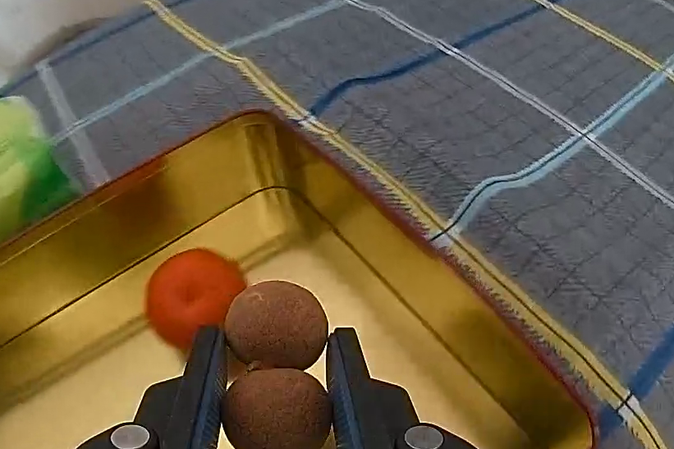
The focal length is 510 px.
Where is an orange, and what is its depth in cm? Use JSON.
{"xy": [190, 291], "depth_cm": 17.2}
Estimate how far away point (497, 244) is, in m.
0.195
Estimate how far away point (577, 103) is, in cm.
24.2
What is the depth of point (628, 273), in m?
0.172
